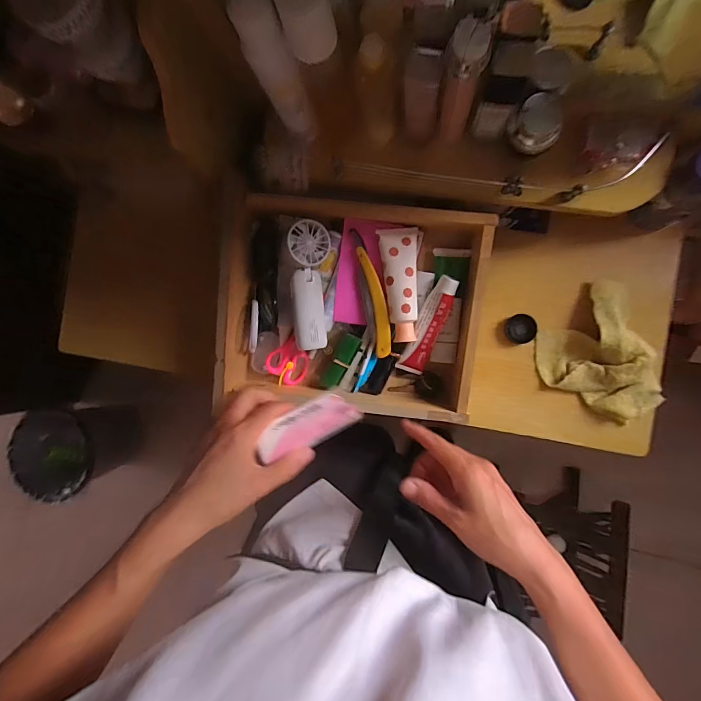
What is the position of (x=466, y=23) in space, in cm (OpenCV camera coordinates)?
(8.9, -25.3, 30.5)

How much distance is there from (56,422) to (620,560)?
4.900ft

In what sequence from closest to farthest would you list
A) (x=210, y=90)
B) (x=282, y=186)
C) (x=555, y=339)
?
(x=210, y=90) → (x=282, y=186) → (x=555, y=339)

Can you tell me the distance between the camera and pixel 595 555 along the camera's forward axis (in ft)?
2.885

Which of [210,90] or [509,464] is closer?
[210,90]

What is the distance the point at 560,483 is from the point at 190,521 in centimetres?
107.4

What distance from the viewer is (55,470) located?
118.6 cm

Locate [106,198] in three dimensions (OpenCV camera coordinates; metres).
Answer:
(-0.381, -0.238, 0.617)

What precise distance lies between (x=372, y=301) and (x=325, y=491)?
0.233 m

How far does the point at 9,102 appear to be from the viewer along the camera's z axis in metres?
0.398

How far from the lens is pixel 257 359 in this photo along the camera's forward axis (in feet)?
1.737

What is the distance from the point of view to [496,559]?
28.9cm

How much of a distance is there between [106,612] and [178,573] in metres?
0.168

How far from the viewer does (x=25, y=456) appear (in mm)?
1091

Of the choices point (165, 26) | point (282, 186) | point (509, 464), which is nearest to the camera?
point (165, 26)

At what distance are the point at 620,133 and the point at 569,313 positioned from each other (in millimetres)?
213

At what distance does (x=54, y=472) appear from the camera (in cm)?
118.2

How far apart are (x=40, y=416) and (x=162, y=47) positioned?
44.15 inches

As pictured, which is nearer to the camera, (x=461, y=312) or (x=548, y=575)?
(x=548, y=575)

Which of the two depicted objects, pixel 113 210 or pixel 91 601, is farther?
pixel 113 210

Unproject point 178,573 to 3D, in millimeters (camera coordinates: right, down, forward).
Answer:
(-185, 240, 424)

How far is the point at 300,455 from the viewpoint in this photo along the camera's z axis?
33.8 cm

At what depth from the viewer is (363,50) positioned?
342 mm
